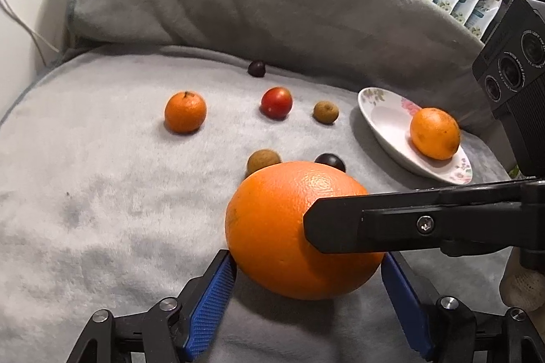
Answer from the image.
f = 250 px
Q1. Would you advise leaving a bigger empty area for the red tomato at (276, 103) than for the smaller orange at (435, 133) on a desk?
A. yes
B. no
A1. B. no

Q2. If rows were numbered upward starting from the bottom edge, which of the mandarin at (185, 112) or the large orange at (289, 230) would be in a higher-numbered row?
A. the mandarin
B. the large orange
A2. A. the mandarin

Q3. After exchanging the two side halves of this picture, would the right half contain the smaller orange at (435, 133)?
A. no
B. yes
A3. A. no

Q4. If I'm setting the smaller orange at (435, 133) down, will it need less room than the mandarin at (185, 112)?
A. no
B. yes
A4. A. no

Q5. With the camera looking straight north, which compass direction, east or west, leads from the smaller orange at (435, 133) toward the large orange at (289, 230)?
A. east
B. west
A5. B. west

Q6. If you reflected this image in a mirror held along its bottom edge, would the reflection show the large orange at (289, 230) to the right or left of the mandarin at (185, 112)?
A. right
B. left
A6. A. right

